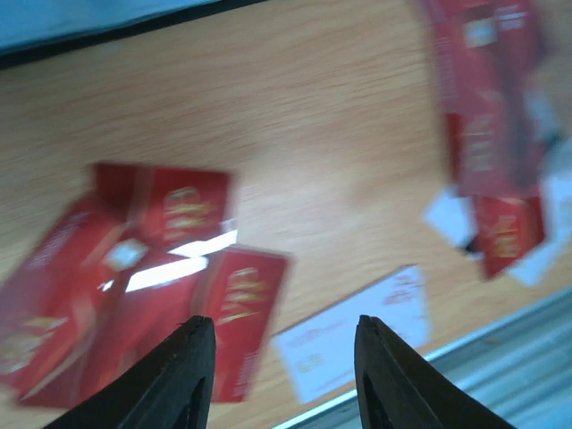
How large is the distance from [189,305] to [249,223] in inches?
1.76

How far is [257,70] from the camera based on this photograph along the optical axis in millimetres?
132

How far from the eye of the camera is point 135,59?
11.8cm

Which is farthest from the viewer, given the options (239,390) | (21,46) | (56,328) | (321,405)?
(321,405)

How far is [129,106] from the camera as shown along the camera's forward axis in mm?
122

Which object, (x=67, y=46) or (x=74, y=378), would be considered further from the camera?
(x=74, y=378)

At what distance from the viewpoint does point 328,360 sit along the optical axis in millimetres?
191

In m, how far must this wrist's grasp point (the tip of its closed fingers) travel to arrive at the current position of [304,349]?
0.096

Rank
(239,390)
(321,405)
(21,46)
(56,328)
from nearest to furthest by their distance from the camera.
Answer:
(21,46) → (56,328) → (239,390) → (321,405)

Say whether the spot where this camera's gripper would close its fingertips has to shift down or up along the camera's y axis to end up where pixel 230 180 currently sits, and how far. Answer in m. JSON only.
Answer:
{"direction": "up", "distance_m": 0.046}

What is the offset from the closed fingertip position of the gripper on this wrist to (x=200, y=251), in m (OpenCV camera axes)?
(-0.035, -0.017, 0.052)

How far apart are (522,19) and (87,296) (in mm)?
226

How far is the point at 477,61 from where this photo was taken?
0.160m

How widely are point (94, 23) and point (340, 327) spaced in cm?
16.9

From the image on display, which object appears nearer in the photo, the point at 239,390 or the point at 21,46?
the point at 21,46

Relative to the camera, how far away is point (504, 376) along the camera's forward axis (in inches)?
9.91

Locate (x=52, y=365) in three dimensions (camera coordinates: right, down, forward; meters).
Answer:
(-0.095, 0.063, 0.142)

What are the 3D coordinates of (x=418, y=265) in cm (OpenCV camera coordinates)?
(7.4, 3.0, 19.1)

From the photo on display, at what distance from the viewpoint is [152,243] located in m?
0.139

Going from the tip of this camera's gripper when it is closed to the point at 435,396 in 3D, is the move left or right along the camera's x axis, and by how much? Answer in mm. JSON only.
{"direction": "right", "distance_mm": 24}

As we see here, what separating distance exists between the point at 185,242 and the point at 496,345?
22.7cm

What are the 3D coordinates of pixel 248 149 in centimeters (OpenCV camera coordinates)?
(-1.4, -2.5, 14.1)

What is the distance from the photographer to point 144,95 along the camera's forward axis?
0.402ft

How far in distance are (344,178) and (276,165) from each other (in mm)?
33

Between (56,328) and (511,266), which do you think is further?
(511,266)

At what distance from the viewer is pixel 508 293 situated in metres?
0.225

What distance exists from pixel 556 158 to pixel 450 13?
0.112 m
